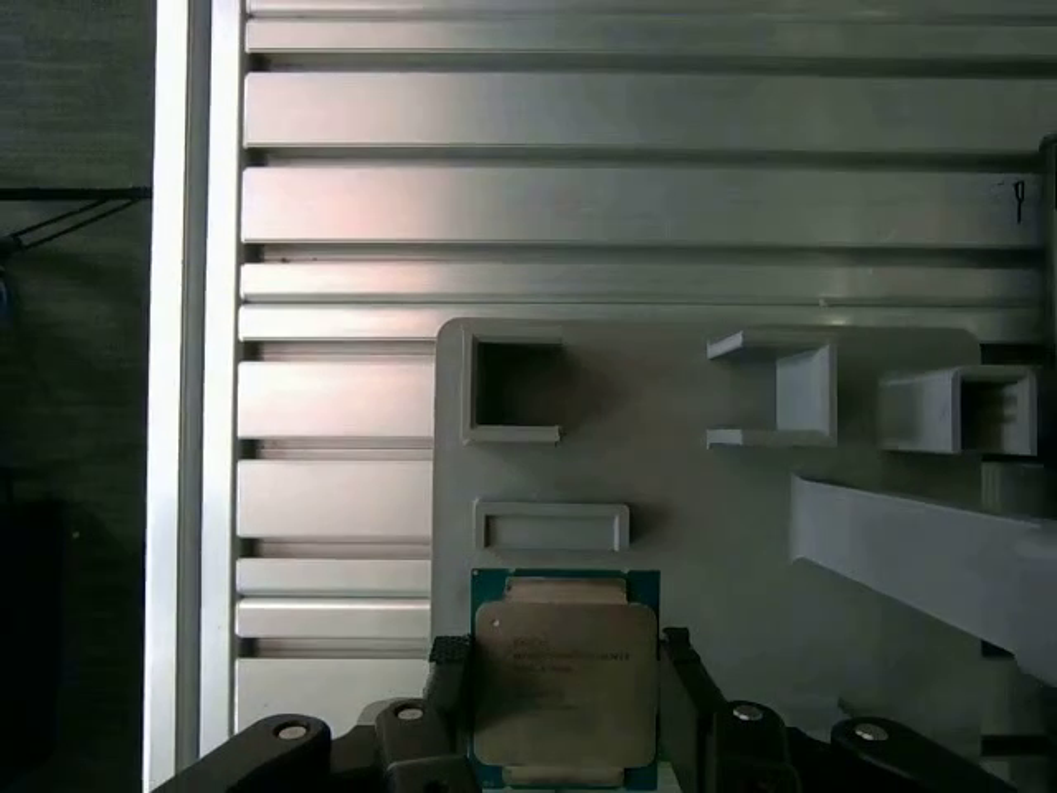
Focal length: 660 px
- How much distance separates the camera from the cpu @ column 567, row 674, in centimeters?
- I'd say 15.0 cm.
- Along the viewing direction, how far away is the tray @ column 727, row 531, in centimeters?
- 25.7 cm from the camera.
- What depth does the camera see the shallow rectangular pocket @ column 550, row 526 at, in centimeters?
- Roughly 24.6 cm from the viewpoint.
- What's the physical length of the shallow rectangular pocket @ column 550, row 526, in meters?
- About 0.058 m, I think.
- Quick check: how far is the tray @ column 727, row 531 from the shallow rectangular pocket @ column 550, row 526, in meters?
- Approximately 0.071 m.
